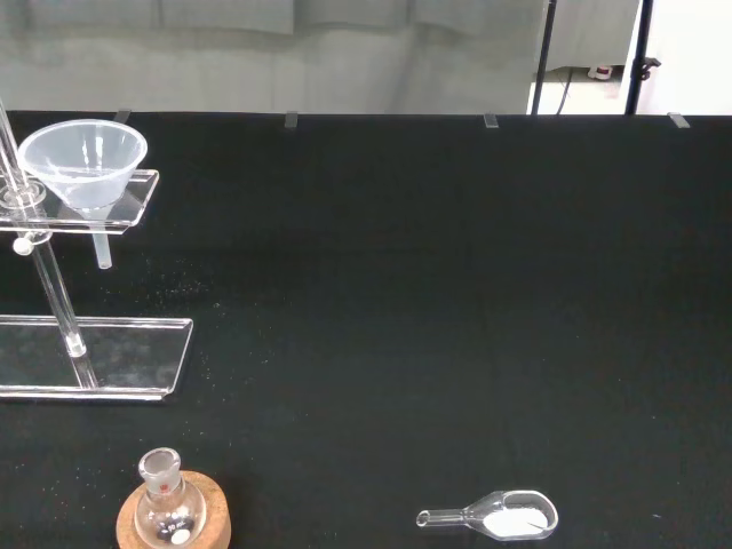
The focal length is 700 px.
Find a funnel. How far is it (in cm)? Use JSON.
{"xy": [82, 162], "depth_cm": 55.0}
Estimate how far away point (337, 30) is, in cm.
135.1
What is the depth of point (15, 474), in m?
0.570
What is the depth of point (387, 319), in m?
0.720
